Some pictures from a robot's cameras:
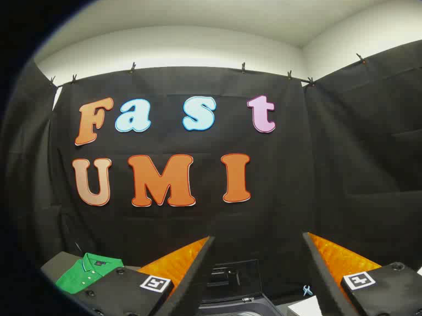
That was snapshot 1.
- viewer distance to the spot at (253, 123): 110 cm
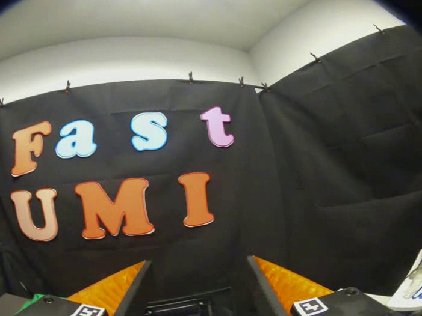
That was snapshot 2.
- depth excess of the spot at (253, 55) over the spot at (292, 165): 61 cm
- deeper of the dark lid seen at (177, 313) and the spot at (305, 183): The spot at (305, 183)
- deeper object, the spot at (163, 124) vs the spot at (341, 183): The spot at (163, 124)
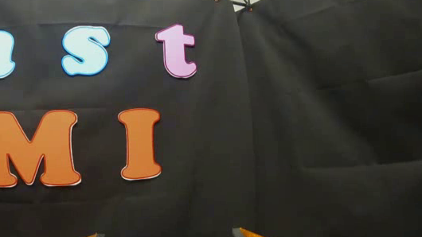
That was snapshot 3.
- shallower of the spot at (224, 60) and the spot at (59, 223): The spot at (59, 223)
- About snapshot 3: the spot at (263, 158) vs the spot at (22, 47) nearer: The spot at (22, 47)
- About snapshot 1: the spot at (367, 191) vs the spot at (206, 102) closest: The spot at (367, 191)
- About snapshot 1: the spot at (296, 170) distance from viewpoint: 108 cm
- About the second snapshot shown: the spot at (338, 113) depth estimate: 87 cm
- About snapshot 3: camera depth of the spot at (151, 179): 100 cm
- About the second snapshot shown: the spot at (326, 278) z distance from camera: 75 cm
